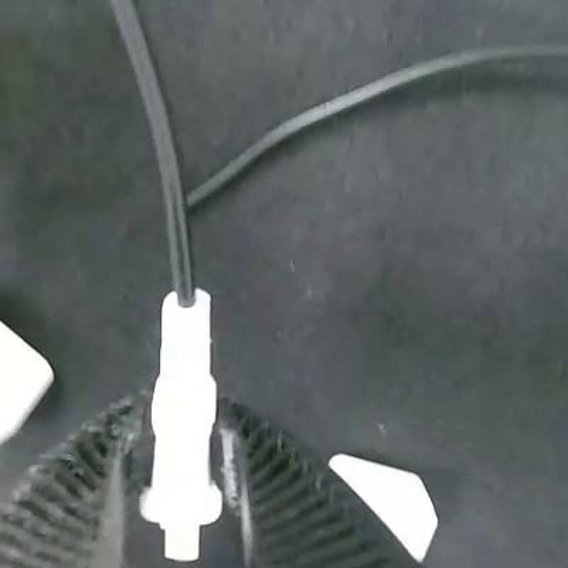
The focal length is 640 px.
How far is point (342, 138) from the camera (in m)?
0.177
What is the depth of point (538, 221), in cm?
17.9
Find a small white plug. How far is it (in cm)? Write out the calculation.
Position in the image: (184, 502)
Edges: (182, 308), (182, 560)
Span in pixels = 560 − 308 = 252 px
Physical span ≈ 4.9 cm
Distance from the camera = focal length × physical span ÷ span in pixels = 640 × 4.9 ÷ 252 = 12.4 cm
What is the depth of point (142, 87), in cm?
17.2
